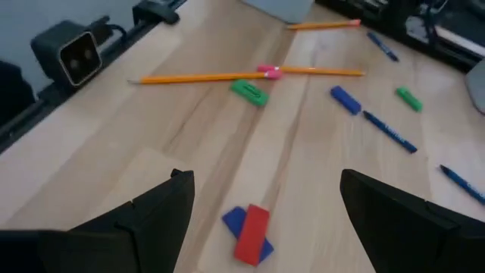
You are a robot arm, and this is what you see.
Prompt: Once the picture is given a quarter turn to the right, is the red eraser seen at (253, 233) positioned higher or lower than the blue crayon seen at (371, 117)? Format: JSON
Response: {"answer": "higher"}

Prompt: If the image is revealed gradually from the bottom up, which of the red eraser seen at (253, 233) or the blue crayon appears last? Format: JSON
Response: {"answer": "the blue crayon"}

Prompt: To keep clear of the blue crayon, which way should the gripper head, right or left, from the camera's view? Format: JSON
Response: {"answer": "left"}

